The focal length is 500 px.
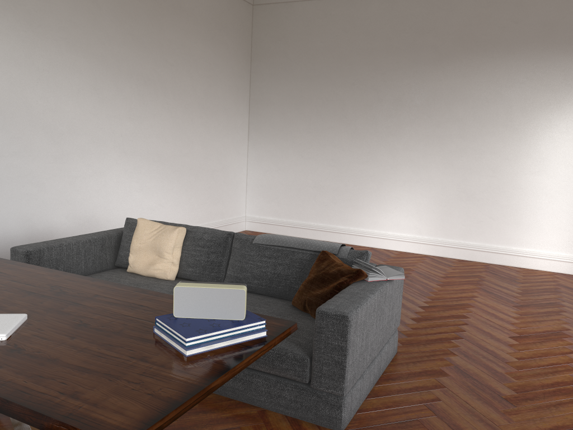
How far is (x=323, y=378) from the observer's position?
262 centimetres

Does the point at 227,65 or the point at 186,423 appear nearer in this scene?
the point at 186,423

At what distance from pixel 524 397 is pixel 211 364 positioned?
2.33 meters

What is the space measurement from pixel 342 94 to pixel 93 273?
478cm

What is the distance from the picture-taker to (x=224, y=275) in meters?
3.88

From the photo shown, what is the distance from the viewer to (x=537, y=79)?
6.34 metres

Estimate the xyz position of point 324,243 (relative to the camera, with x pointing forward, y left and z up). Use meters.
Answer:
(3.57, -0.28, -0.13)

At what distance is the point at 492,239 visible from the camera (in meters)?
6.81

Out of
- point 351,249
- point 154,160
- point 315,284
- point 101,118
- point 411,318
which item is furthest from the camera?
point 154,160

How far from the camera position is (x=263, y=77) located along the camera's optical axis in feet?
26.3

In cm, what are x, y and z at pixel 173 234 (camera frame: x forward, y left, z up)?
(393, 90, -7)

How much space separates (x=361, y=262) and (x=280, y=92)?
204 inches

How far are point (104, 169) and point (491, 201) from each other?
16.3ft

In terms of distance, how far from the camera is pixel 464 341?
3958 millimetres

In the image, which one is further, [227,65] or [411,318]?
[227,65]

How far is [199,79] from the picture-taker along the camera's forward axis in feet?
22.7

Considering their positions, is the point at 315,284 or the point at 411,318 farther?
the point at 411,318

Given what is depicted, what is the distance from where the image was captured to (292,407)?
8.94 feet

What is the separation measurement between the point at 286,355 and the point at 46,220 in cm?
336

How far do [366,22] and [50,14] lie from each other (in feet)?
14.1

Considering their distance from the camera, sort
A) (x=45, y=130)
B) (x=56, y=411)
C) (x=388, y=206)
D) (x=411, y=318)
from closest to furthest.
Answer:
(x=56, y=411) < (x=411, y=318) < (x=45, y=130) < (x=388, y=206)

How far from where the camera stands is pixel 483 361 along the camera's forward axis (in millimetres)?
3589

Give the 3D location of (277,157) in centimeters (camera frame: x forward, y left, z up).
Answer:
(809, 14, 112)
